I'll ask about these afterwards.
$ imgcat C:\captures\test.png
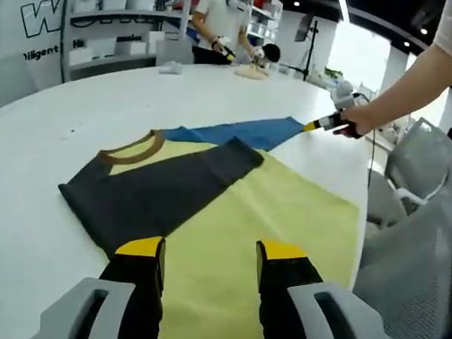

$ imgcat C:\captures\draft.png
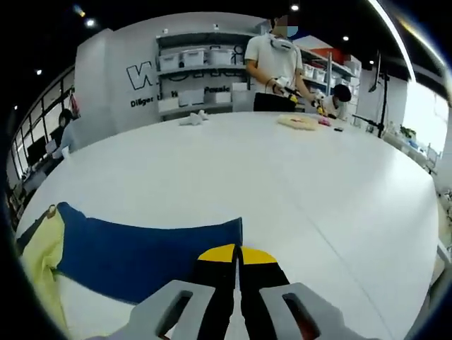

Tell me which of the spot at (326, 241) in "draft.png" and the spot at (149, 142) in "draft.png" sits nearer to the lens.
the spot at (326, 241) in "draft.png"

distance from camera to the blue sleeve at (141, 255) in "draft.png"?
0.147 m

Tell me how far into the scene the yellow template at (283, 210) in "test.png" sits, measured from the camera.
0.273 m

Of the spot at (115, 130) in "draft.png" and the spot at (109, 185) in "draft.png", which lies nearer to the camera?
the spot at (109, 185) in "draft.png"

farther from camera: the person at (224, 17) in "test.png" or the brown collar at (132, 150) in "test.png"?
the person

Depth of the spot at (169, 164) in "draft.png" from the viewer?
0.353 m

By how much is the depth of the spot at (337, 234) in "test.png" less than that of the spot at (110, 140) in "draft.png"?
0.391 m

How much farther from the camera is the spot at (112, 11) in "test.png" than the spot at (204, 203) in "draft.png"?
0.908 m

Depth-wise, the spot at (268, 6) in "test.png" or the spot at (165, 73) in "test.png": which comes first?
the spot at (165, 73) in "test.png"

